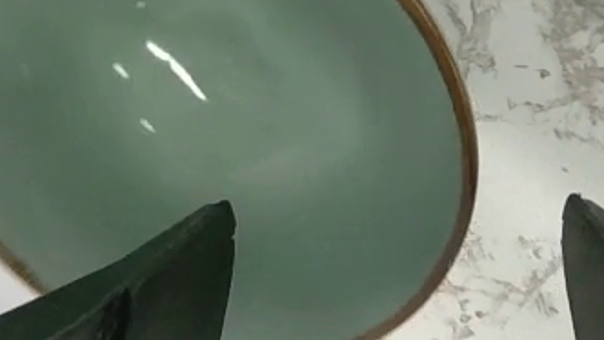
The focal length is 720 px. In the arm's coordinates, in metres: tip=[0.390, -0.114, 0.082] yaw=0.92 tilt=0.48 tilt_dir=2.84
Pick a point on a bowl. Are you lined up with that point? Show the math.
Bowl: pixel (150, 33)
Spot straight below the gripper: (435, 108)
Error right in the image ~ -0.068 m
Error up in the image ~ 0.028 m
Image right, in the arm's axes = (cos(yaw), sin(yaw)) = (cos(0.92), sin(0.92)) = (0.606, 0.796)
Image up, in the arm's axes = (-sin(yaw), cos(yaw)) = (-0.796, 0.606)
Move = error right * image right + error up * image up = -0.068 * (0.606, 0.796) + 0.028 * (-0.796, 0.606) = (-0.063, -0.037) m
Target = tip + move = (0.390, -0.114) + (-0.063, -0.037) = (0.327, -0.151) m
Length of the move = sqrt((-0.063)**2 + (-0.037)**2) = 0.073 m
Lined up (within 0.02 m)? 0.073 >= 0.02, so no
